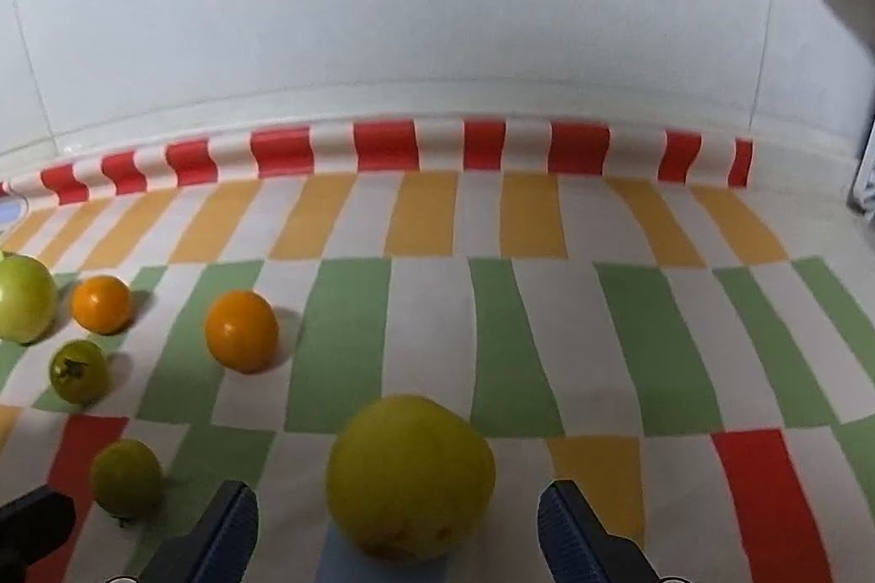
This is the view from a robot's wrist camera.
Prompt: Which one is deeper in the image, the yellow-green fruit near x=411, y=476 or the striped cloth near x=648, y=336? Format: JSON
Response: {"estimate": "striped cloth"}

Prompt: 2 centimeters of clearance, enough for the yellow-green fruit near x=411, y=476? Format: JSON
Response: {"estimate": false}

